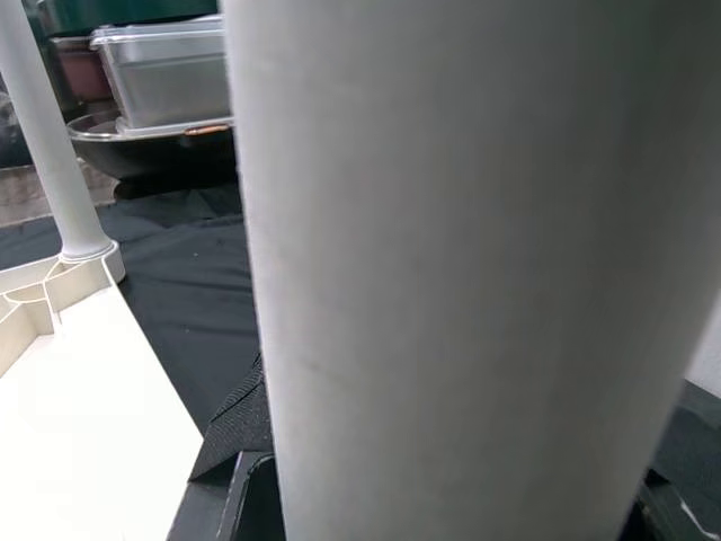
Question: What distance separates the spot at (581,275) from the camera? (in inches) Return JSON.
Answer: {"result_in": 1.7}

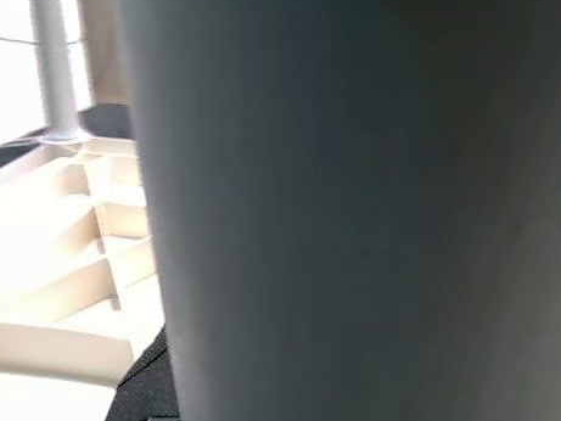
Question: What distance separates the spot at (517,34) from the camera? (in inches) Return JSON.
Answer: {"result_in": 1.5}

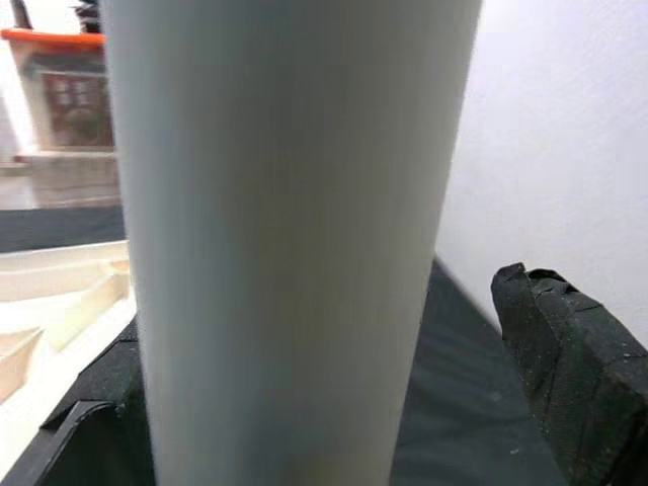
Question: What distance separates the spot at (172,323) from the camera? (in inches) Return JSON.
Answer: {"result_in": 1.8}

